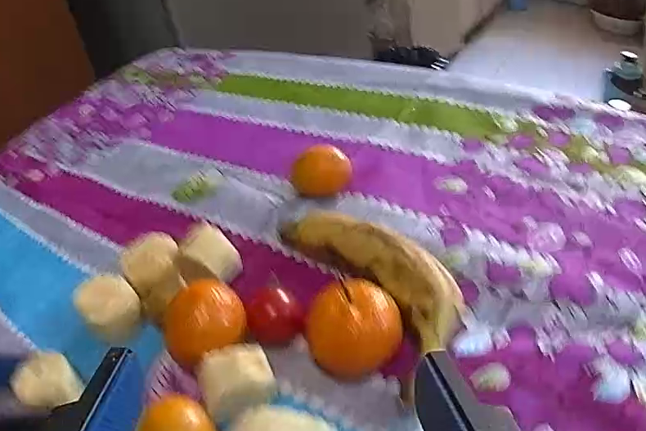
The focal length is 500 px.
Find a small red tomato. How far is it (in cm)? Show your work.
Position in the image: (275, 314)
Opposite edges: (261, 289), (288, 342)
Apparent size = √((288 − 261)² + (342 − 289)²) = 59 px
Real size ≈ 2.9 cm
Distance from the camera = focal length × real size ÷ apparent size = 500 × 2.9 ÷ 59 = 24.6 cm
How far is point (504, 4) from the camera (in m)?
2.296
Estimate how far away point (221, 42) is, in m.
0.943
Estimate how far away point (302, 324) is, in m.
0.239
